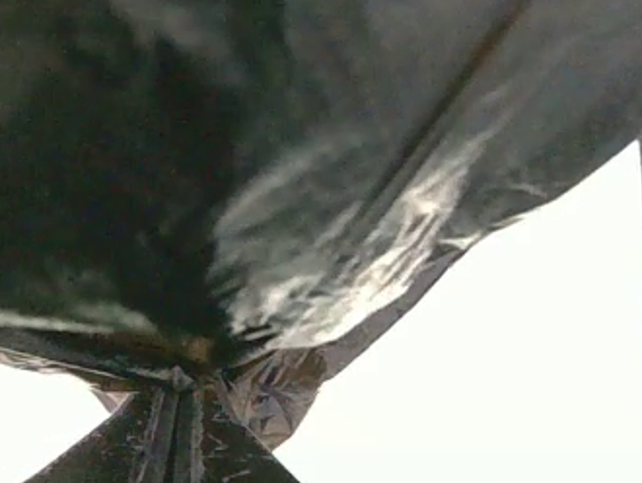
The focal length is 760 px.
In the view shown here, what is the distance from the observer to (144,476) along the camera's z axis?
0.276ft

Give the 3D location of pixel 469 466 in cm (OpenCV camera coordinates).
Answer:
(4.9, 7.5, 25.7)

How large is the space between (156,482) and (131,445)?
1.2 centimetres

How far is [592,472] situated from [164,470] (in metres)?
0.20

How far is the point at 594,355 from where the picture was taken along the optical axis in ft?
0.85

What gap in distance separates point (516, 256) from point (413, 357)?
48mm

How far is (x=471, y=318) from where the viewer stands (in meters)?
0.26

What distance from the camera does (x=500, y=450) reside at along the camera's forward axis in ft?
0.84

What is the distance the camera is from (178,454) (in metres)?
0.09

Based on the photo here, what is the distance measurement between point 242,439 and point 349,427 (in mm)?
167

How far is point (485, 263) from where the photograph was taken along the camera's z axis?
26.7 cm

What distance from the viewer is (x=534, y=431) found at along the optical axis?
0.845 feet

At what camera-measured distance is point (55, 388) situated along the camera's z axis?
267mm

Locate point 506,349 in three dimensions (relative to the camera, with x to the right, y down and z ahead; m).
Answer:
(0.061, 0.036, 0.262)

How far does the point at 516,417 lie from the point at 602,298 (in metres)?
0.05

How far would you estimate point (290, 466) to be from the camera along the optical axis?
260 millimetres

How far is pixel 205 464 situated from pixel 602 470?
202 mm

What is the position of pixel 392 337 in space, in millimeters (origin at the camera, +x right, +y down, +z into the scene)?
(24, 33, 265)
